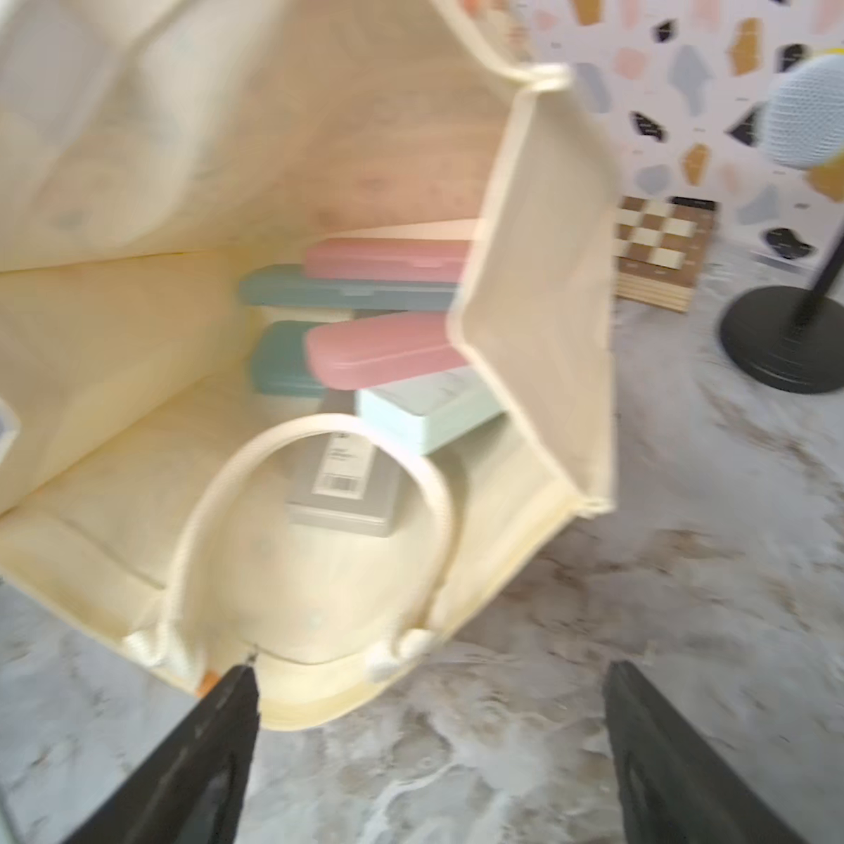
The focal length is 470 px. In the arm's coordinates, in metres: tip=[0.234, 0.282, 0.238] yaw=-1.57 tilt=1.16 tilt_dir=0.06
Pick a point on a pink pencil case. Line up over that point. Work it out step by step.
Pink pencil case: at (368, 259)
Going straight down, the gripper lands at: (480, 788)
Gap right in the image ≈ -0.062 m
Gap up in the image ≈ 0.288 m
Image right, in the arm's axes = (cos(yaw), sin(yaw)) = (cos(-1.57), sin(-1.57)) = (0.001, -1.000)
Image up, in the arm's axes = (-sin(yaw), cos(yaw)) = (1.000, 0.001)
Move = gap right · image right + gap up · image up = -0.062 · (0.001, -1.000) + 0.288 · (1.000, 0.001) = (0.288, 0.062) m
Goal = tip + move = (0.234, 0.282) + (0.288, 0.062) = (0.522, 0.344) m
Distance to move = √(0.288² + 0.062²) = 0.295 m
Lined up to begin with (within 0.02 m)? 0.295 ≥ 0.02, so no
